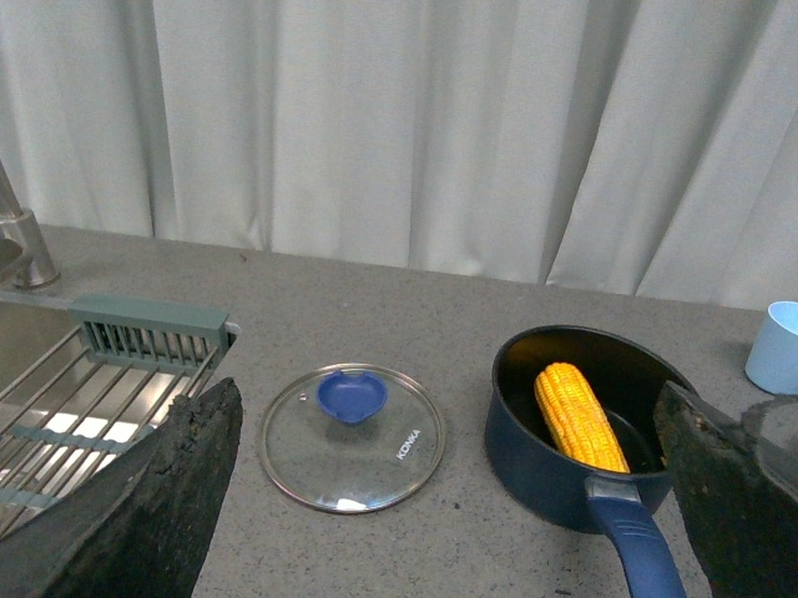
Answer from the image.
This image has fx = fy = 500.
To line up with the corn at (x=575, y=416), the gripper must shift right.
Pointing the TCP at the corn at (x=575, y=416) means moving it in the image down.
